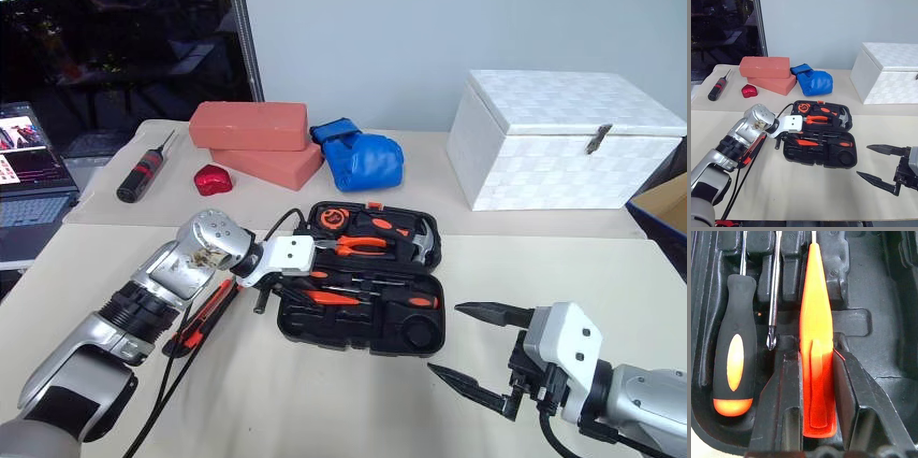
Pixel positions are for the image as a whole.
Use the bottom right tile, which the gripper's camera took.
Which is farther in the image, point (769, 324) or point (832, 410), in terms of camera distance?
point (769, 324)

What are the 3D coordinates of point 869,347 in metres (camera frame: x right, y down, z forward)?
(0.040, 0.002, 0.118)

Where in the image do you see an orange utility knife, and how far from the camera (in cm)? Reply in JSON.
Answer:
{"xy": [815, 316], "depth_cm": 9.4}

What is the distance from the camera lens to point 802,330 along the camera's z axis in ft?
0.31

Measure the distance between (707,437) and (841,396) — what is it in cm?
6.9

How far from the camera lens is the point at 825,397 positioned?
86mm

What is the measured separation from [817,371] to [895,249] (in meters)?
0.10

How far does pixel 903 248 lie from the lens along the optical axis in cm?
11.2

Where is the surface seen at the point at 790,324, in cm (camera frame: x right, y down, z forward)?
(-0.9, -1.3, 11.7)

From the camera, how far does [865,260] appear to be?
0.13 metres

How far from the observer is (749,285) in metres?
0.11

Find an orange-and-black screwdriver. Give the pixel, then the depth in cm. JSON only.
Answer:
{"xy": [735, 359], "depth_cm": 10.0}

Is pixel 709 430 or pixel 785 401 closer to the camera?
pixel 785 401

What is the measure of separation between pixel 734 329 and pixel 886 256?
0.360 feet

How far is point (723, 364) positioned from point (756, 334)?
28 mm

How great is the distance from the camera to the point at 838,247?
0.373ft

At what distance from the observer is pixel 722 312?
110 mm

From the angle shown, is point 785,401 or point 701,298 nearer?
point 785,401

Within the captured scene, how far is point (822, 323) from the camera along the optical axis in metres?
0.09
